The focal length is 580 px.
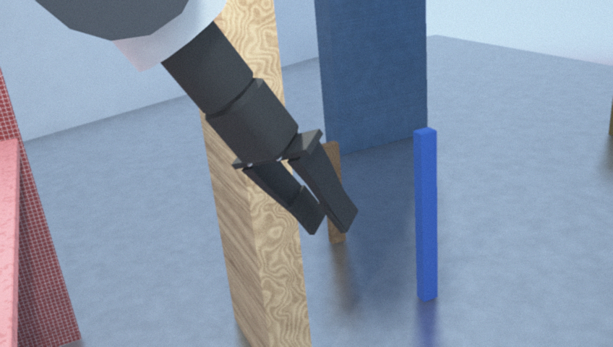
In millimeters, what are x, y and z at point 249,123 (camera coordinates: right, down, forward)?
(-41, -36, 414)

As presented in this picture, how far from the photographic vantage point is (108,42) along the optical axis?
4161 millimetres

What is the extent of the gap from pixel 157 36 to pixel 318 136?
0.135m

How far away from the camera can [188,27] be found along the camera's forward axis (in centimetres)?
36.7

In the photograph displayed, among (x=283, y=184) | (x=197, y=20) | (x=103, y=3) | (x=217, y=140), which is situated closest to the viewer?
(x=103, y=3)

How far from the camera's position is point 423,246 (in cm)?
176.4

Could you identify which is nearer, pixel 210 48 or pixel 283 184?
pixel 210 48

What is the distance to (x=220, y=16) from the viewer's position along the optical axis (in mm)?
1188

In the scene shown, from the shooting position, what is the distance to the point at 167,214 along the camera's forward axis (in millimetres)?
2634

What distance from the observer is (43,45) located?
3.861 m

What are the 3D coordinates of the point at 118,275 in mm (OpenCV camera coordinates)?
(-712, 384, 2180)

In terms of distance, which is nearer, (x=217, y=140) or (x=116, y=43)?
(x=116, y=43)

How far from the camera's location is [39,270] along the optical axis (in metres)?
1.711

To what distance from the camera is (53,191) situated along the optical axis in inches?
118.75

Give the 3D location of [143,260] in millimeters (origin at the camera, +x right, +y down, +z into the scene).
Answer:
(-640, 342, 2263)

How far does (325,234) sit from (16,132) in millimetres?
1202

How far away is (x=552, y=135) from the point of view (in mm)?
3094

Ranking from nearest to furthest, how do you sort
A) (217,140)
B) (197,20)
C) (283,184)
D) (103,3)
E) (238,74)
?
(103,3)
(197,20)
(238,74)
(283,184)
(217,140)

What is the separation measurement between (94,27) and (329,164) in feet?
0.658

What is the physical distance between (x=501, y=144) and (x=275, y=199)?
2.778 metres

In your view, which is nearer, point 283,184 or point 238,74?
point 238,74

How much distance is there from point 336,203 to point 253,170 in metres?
0.072

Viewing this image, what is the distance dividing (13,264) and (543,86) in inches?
148.50
